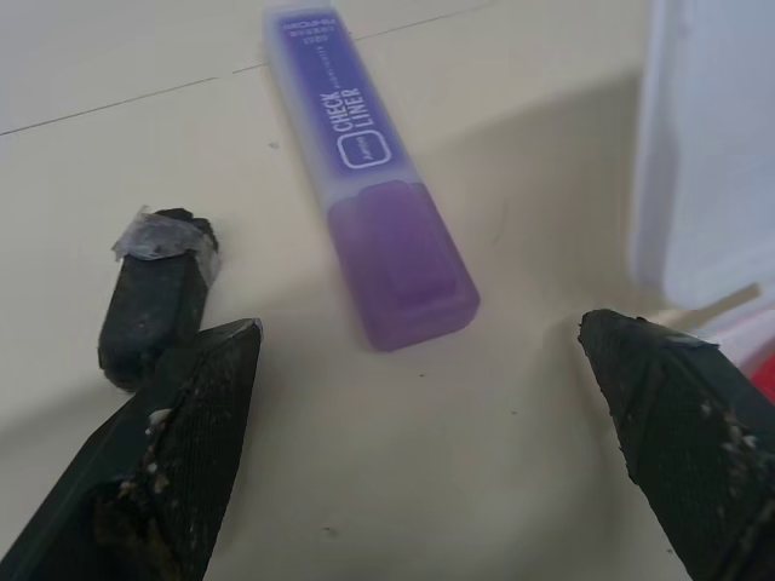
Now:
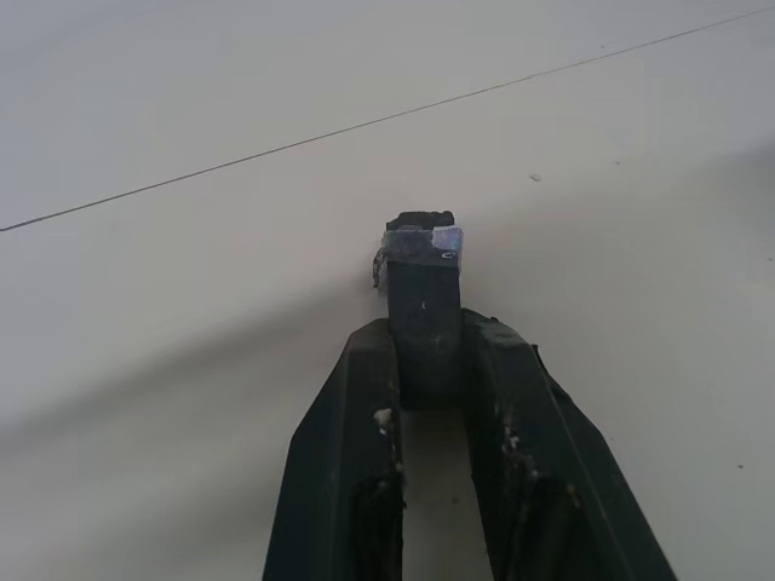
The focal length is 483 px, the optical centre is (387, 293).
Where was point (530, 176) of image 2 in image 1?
[273, 147]
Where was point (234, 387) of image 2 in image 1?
out of view
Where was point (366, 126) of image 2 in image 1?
[124, 111]
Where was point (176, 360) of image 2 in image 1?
out of view
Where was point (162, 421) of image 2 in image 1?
out of view
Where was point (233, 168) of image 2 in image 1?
out of view
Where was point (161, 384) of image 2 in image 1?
out of view
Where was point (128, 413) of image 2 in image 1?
out of view
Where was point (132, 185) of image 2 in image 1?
out of view
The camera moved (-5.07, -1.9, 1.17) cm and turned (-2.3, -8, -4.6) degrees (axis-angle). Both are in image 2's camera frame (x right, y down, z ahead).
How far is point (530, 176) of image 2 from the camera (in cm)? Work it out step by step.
Same point in image 1: (273, 147)
Lens distortion: small
Corrected for the turn = (273, 147) rotated by (2.3, 8, 4.6) degrees = (354, 123)
Disparity in x = 354 - 530 = -176 px
Pixels from centre = 354 - 387 = -33 px
Depth = (focal length · move right - pixels from centre · move ahead) / disparity = (483 · (-5.07) - (-33) · 1.17) / (-176) = (-2448.81 - (-38.61)) / (-176) = -2410.2 / (-176) = 13.7 cm
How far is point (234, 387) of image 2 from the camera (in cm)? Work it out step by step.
Same point in image 1: out of view, so can't triangulate
Depth ≈ 10.8 cm
